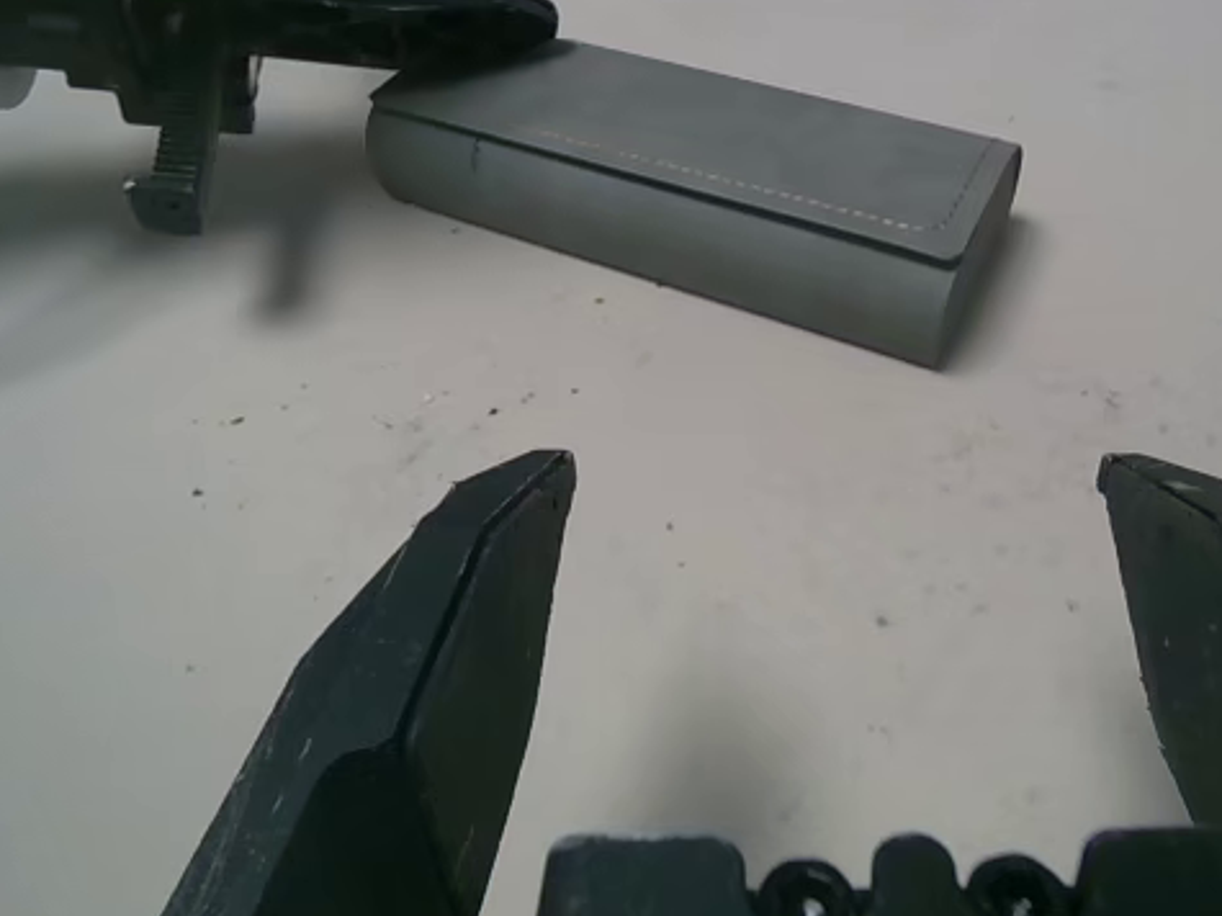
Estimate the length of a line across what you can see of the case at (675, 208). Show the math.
Physical size ≈ 5.3 cm
Edge pixels: (654, 282), (714, 74)
Apparent size = √((714 − 654)² + (282 − 74)²) = 216 px
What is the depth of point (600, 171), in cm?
22.3
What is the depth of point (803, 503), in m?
0.191
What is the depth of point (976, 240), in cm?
20.9
